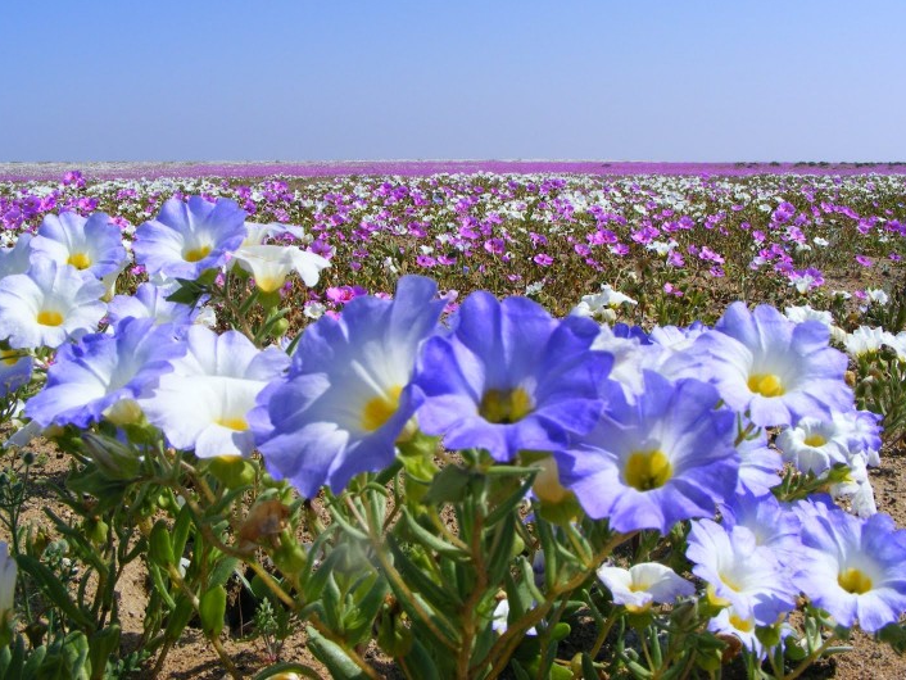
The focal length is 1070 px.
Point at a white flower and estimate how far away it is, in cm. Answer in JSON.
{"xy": [213, 393], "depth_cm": 23.9}
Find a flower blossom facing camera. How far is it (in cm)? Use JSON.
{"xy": [347, 389], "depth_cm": 20.5}
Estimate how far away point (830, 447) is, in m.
0.372
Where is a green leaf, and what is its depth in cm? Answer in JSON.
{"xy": [54, 590], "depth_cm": 31.5}
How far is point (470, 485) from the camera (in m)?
0.198
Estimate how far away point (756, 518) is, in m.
0.293
